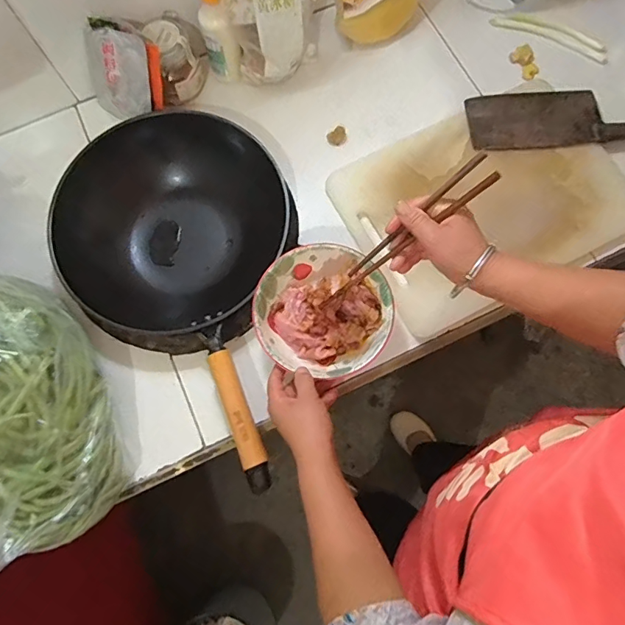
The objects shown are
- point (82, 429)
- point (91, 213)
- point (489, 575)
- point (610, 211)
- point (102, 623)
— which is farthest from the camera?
point (102, 623)

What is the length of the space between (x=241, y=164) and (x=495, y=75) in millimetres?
438

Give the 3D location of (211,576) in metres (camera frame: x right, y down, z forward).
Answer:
(-0.264, 0.688, 1.202)

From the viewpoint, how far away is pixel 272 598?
4.087 feet

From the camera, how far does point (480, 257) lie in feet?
1.458

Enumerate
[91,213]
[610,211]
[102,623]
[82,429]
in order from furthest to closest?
1. [102,623]
2. [610,211]
3. [91,213]
4. [82,429]

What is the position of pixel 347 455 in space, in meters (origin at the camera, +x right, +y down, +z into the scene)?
(0.099, 0.404, 1.310)

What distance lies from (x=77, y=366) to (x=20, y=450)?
10.6 centimetres

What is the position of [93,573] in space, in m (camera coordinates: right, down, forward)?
(-0.482, 0.572, 1.009)

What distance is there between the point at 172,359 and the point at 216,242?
192mm

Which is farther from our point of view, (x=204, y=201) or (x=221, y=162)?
(x=204, y=201)

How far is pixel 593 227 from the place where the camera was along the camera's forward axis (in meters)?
0.661

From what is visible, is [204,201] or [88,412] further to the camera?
[204,201]

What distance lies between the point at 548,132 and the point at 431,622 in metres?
0.653

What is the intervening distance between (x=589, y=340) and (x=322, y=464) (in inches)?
11.07

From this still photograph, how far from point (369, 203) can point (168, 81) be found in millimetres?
355

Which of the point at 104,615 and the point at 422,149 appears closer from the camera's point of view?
the point at 422,149

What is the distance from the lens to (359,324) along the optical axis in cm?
59.3

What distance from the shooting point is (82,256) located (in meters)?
0.587

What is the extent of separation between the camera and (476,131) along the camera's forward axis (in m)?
0.692

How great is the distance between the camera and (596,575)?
0.235 metres

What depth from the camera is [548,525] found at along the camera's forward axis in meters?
0.274

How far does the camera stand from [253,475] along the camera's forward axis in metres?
0.535
